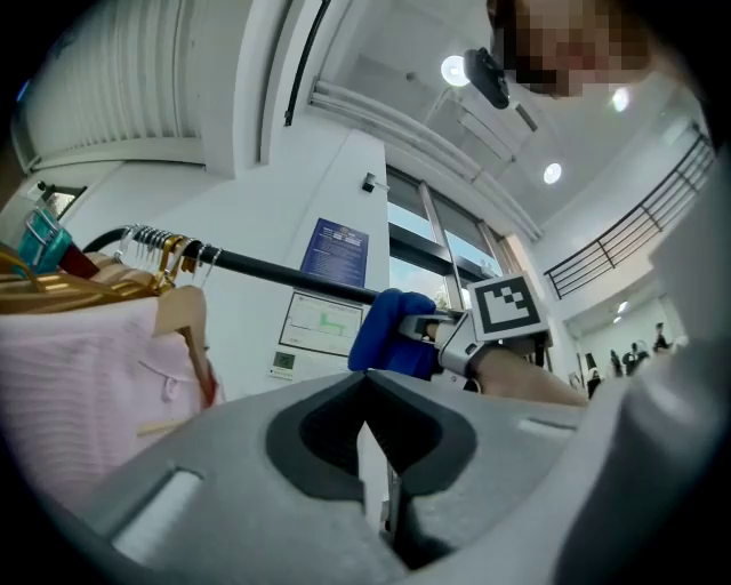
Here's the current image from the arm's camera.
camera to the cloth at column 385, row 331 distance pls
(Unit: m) 0.205 metres.
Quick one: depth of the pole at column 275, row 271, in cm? 21.6 centimetres.
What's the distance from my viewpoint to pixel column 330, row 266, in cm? 75.8 centimetres.
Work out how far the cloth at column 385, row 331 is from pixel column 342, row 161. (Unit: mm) 1629 millimetres.
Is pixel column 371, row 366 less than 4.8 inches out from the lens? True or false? False.
